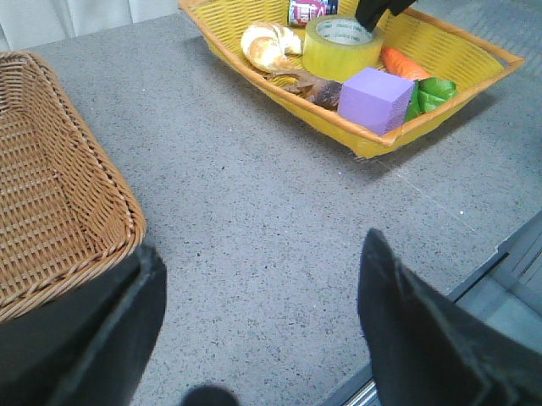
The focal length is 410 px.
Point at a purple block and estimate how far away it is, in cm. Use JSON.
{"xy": [375, 96], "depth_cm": 43.3}
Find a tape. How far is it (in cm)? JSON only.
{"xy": [340, 48], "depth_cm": 55.1}
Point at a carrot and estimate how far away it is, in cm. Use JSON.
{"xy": [400, 65], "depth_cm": 56.0}
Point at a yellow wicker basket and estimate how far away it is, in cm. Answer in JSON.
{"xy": [454, 55], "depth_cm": 57.5}
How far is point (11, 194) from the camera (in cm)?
39.9
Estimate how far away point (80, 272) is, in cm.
28.0
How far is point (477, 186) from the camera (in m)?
0.455
